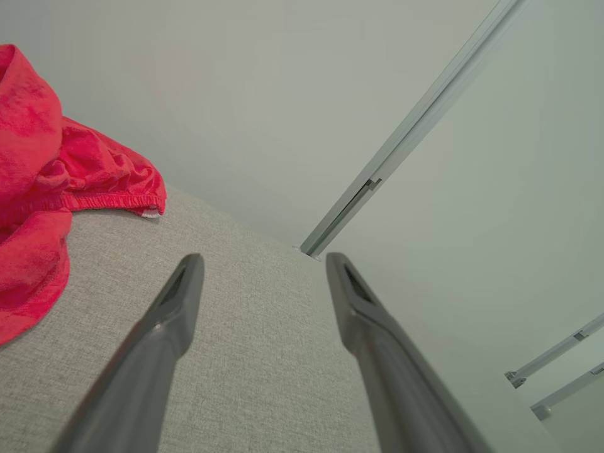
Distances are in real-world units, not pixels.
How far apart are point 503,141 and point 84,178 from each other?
0.870m

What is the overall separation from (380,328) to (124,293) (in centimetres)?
21.4

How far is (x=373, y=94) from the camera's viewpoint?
68.3 centimetres

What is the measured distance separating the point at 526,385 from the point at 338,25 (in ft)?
4.702

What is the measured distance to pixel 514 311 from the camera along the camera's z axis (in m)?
1.068

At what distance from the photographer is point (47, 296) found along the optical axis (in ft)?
0.587

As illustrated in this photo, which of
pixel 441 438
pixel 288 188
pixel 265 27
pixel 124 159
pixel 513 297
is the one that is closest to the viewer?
pixel 441 438

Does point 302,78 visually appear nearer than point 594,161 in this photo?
Yes

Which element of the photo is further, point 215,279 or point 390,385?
point 215,279

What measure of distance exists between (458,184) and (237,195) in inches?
22.07

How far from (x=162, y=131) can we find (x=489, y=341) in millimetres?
1252

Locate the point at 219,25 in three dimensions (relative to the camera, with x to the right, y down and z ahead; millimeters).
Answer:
(-155, -380, 575)

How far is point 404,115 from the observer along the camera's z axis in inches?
28.18

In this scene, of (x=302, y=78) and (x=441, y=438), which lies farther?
(x=302, y=78)

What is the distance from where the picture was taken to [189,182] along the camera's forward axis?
701 mm

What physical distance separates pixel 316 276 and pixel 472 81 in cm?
57.7

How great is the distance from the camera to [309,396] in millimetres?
256

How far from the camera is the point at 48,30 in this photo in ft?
1.708

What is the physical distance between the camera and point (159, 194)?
0.317 meters

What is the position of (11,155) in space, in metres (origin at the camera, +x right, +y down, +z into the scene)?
(-0.178, -0.045, 0.169)

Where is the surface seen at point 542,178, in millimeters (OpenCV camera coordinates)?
(621, -123, 844)

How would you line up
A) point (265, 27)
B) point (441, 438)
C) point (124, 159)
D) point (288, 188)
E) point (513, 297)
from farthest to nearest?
point (513, 297), point (288, 188), point (265, 27), point (124, 159), point (441, 438)

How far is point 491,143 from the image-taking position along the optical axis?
77.9 cm
